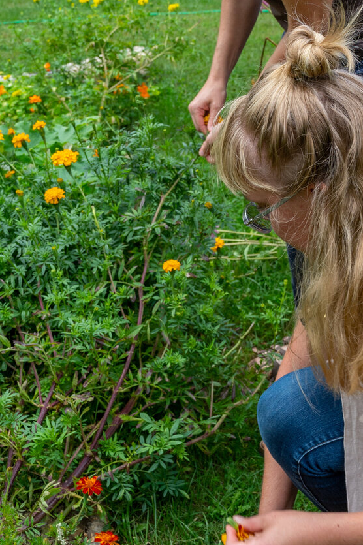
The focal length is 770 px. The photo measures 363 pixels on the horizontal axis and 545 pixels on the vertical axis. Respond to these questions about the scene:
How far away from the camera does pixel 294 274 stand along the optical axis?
1.75 meters

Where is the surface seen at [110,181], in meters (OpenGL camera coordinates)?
(-0.18, 0.23, -1.94)

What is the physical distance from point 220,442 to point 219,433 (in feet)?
0.19

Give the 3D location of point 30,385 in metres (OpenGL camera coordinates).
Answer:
(-0.36, -0.27, -1.84)

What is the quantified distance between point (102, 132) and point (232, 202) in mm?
571

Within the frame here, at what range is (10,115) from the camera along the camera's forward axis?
3.25 meters

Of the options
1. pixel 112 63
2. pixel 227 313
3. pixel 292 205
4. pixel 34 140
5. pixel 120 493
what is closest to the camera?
pixel 292 205

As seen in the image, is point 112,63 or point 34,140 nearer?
point 34,140

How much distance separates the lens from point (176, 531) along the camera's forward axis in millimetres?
1777

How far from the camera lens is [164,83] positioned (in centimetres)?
412

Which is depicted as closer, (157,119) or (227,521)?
(227,521)

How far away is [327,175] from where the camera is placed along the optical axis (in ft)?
3.37

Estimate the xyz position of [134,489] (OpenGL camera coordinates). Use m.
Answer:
(-0.11, -0.50, -1.79)

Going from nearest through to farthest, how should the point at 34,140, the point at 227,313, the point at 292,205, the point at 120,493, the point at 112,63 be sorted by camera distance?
1. the point at 292,205
2. the point at 120,493
3. the point at 227,313
4. the point at 34,140
5. the point at 112,63

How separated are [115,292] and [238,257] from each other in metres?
0.46

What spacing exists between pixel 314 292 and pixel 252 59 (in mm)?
3893

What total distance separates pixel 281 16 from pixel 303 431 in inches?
37.2

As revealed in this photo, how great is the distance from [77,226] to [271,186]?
0.91 metres

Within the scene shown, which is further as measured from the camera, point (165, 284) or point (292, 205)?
point (165, 284)

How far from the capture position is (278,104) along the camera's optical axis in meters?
1.01

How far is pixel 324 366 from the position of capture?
1.18 m

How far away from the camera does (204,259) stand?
6.46 feet

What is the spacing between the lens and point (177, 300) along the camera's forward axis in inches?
68.9
